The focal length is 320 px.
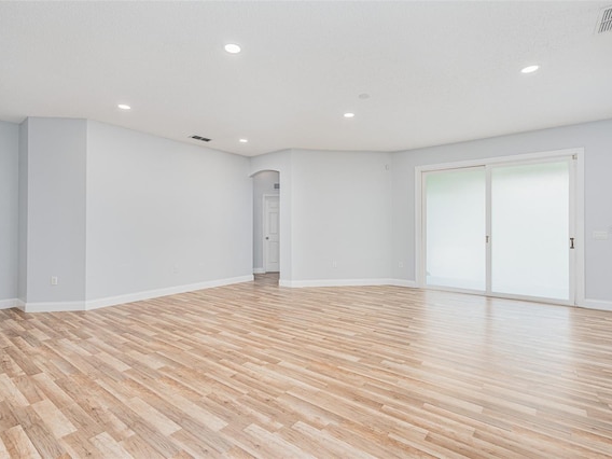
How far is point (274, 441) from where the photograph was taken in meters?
1.76

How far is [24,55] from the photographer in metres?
2.90

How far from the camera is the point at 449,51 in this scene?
2.85 metres

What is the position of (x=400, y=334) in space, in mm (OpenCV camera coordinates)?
(1056, 1179, 3587)

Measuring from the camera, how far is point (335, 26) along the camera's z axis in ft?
8.16

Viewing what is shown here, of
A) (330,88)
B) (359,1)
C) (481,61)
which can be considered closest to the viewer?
(359,1)

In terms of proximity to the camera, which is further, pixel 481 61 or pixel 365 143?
pixel 365 143

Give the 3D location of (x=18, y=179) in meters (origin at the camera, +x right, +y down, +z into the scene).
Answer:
(-4.44, -0.77, 4.88)

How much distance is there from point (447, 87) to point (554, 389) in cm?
306

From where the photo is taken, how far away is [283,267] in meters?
6.67

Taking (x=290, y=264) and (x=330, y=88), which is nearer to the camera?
(x=330, y=88)

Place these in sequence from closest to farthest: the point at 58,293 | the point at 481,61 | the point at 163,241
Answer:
the point at 481,61, the point at 58,293, the point at 163,241

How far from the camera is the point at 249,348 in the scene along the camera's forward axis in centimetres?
316

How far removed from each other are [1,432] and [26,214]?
384cm

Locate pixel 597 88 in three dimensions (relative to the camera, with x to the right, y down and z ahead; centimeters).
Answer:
(333, -161, 368)

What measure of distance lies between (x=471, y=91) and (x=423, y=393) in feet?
10.8

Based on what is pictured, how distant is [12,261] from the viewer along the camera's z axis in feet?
15.9

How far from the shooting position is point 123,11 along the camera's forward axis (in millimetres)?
2297

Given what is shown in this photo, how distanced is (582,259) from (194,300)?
6160 mm

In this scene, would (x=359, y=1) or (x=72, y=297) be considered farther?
(x=72, y=297)

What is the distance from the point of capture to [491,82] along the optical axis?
3.48m

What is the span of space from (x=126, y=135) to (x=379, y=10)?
4502mm

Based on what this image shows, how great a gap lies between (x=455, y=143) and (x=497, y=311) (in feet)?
10.4
